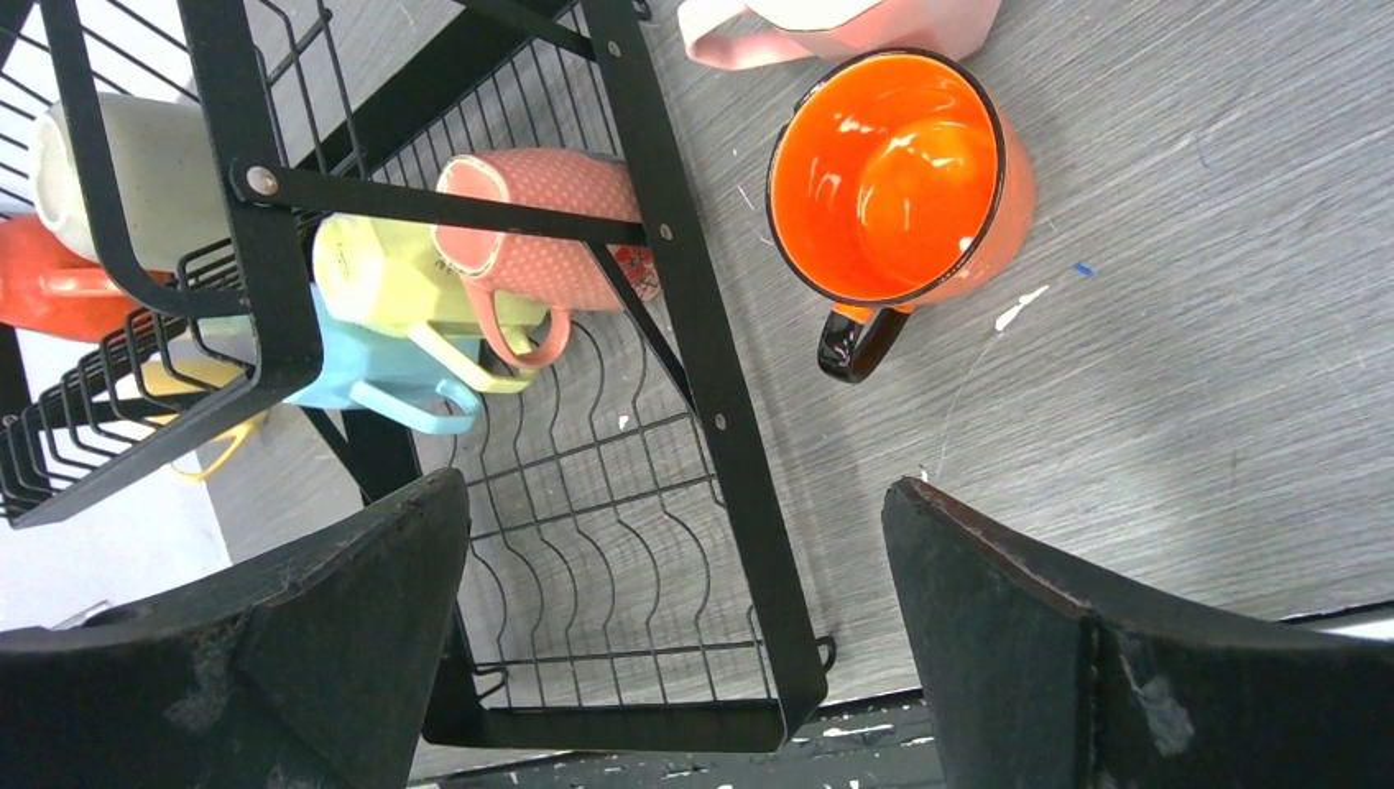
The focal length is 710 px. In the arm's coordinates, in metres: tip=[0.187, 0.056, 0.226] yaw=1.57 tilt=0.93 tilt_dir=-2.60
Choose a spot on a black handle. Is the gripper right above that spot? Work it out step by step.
Black handle: at (853, 344)
Spot straight below the gripper: (947, 397)
Gap right in the image ≈ -0.016 m
Gap up in the image ≈ 0.026 m
Image right, in the arm's axes = (cos(yaw), sin(yaw)) = (cos(1.57), sin(1.57)) = (0.001, 1.000)
Image up, in the arm's axes = (-sin(yaw), cos(yaw)) = (-1.000, 0.001)
Move = gap right × image right + gap up × image up = -0.016 × (0.001, 1.000) + 0.026 × (-1.000, 0.001) = (-0.026, -0.016) m
Goal = tip + move = (0.187, 0.056) + (-0.026, -0.016) = (0.161, 0.040) m
Length of the move = √((-0.026)² + (-0.016)²) = 0.031 m
Lined up (within 0.02 m)? 0.031 ≥ 0.02, so no
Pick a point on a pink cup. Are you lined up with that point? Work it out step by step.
Pink cup: at (559, 179)
Spot straight below the gripper: (947, 397)
Gap right in the image ≈ -0.141 m
Gap up in the image ≈ 0.096 m
Image right, in the arm's axes = (cos(yaw), sin(yaw)) = (cos(1.57), sin(1.57)) = (0.001, 1.000)
Image up, in the arm's axes = (-sin(yaw), cos(yaw)) = (-1.000, 0.001)
Move = gap right × image right + gap up × image up = -0.141 × (0.001, 1.000) + 0.096 × (-1.000, 0.001) = (-0.096, -0.141) m
Goal = tip + move = (0.187, 0.056) + (-0.096, -0.141) = (0.091, -0.085) m
Length of the move = √((-0.096)² + (-0.141)²) = 0.171 m
Lined up (within 0.02 m)? 0.171 ≥ 0.02, so no
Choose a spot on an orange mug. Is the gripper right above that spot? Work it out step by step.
Orange mug: at (903, 181)
Spot straight below the gripper: (947, 397)
Gap right in the image ≈ -0.019 m
Gap up in the image ≈ 0.097 m
Image right, in the arm's axes = (cos(yaw), sin(yaw)) = (cos(1.57), sin(1.57)) = (0.001, 1.000)
Image up, in the arm's axes = (-sin(yaw), cos(yaw)) = (-1.000, 0.001)
Move = gap right × image right + gap up × image up = -0.019 × (0.001, 1.000) + 0.097 × (-1.000, 0.001) = (-0.097, -0.019) m
Goal = tip + move = (0.187, 0.056) + (-0.097, -0.019) = (0.090, 0.037) m
Length of the move = √((-0.097)² + (-0.019)²) = 0.099 m
Lined up (within 0.02 m)? 0.099 ≥ 0.02, so no
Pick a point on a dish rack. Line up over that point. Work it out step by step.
Dish rack: at (632, 645)
Spot straight below the gripper: (947, 397)
Gap right in the image ≈ -0.173 m
Gap up in the image ≈ -0.159 m
Image right, in the arm's axes = (cos(yaw), sin(yaw)) = (cos(1.57), sin(1.57)) = (0.001, 1.000)
Image up, in the arm's axes = (-sin(yaw), cos(yaw)) = (-1.000, 0.001)
Move = gap right × image right + gap up × image up = -0.173 × (0.001, 1.000) + (-0.159) × (-1.000, 0.001) = (0.159, -0.173) m
Goal = tip + move = (0.187, 0.056) + (0.159, -0.173) = (0.346, -0.117) m
Length of the move = √(0.159² + (-0.173)²) = 0.235 m
Lined up before moving (within 0.02 m)? 0.235 ≥ 0.02, so no
